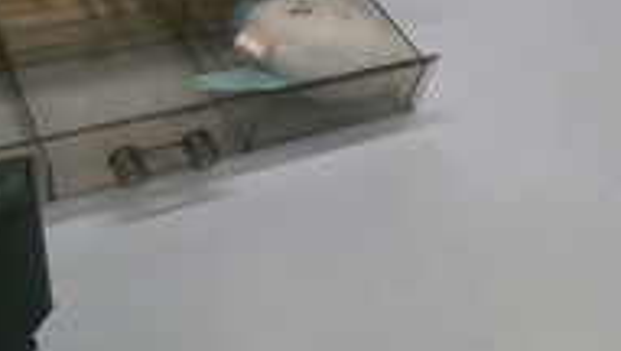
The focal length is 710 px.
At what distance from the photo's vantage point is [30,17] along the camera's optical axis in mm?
287

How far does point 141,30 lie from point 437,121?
0.130 meters

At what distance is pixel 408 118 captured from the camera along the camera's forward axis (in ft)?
0.970

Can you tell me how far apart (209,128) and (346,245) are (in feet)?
0.201

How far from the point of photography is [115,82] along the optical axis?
27.2 cm

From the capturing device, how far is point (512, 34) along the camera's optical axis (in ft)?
1.173

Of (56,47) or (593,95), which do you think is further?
(593,95)

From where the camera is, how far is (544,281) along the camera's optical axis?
0.816ft

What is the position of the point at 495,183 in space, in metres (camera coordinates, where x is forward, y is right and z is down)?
(0.278, 0.073, 0.003)

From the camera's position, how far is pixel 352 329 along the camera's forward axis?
0.219m

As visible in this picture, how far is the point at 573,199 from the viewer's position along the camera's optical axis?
0.281m

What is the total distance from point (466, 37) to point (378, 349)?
18.8cm

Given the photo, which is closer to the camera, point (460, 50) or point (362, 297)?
point (362, 297)

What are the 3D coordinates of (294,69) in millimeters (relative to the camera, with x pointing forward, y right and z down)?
(252, -6, -38)

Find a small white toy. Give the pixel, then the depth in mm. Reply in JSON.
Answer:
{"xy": [307, 34], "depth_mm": 253}

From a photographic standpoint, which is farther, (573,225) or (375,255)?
(573,225)

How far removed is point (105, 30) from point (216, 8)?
52 mm

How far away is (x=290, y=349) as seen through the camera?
8.27 inches
